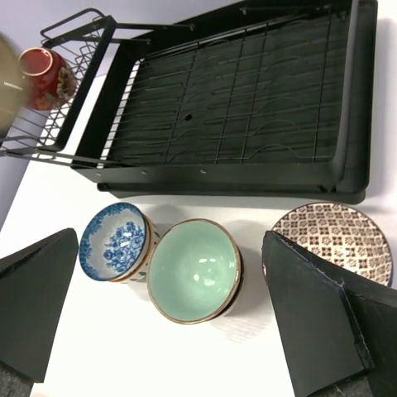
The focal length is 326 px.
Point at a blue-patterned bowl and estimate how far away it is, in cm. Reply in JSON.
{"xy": [113, 241], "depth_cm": 51.6}
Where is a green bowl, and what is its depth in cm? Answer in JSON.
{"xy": [195, 269], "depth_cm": 41.6}
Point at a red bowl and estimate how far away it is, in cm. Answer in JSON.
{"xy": [45, 76], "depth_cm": 55.5}
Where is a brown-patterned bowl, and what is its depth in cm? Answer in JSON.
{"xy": [331, 240], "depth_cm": 35.4}
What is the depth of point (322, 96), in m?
0.433
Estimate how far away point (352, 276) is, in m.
0.090
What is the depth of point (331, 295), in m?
0.081
